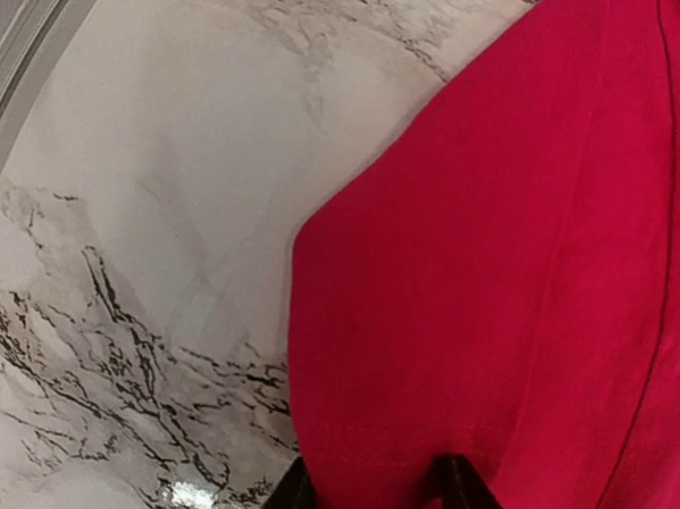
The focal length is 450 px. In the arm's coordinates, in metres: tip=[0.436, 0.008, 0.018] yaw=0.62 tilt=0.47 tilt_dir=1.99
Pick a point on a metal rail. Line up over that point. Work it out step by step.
Metal rail: pixel (25, 76)
Going straight down, the gripper lands at: (381, 474)
Gap right in the picture: about -0.104 m
Gap up in the picture: about 0.105 m
Picture right, in the arm's axes = (cos(yaw), sin(yaw)) = (cos(0.62), sin(0.62)) = (0.814, 0.581)
Picture up, in the arm's axes = (-sin(yaw), cos(yaw)) = (-0.581, 0.814)
Move = gap right * picture right + gap up * picture up = -0.104 * (0.814, 0.581) + 0.105 * (-0.581, 0.814) = (-0.146, 0.025) m
Target = tip + move = (0.436, 0.008) + (-0.146, 0.025) = (0.290, 0.033) m
Distance to move = sqrt((-0.146)^2 + 0.025^2) = 0.148 m
Lined up to begin with (within 0.02 m)? 0.148 >= 0.02, so no
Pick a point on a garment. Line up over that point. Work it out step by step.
Garment: pixel (541, 249)
Going straight down, the gripper lands at: (381, 474)
Gap right in the picture: about 0.040 m
Gap up in the picture: about 0.051 m
Picture right, in the arm's axes = (cos(yaw), sin(yaw)) = (cos(0.62), sin(0.62)) = (0.814, 0.581)
Picture up, in the arm's axes = (-sin(yaw), cos(yaw)) = (-0.581, 0.814)
Move = gap right * picture right + gap up * picture up = 0.040 * (0.814, 0.581) + 0.051 * (-0.581, 0.814) = (0.003, 0.065) m
Target = tip + move = (0.436, 0.008) + (0.003, 0.065) = (0.439, 0.073) m
Distance to move = sqrt(0.003^2 + 0.065^2) = 0.065 m
Lined up to begin with (within 0.02 m)? 0.065 >= 0.02, so no
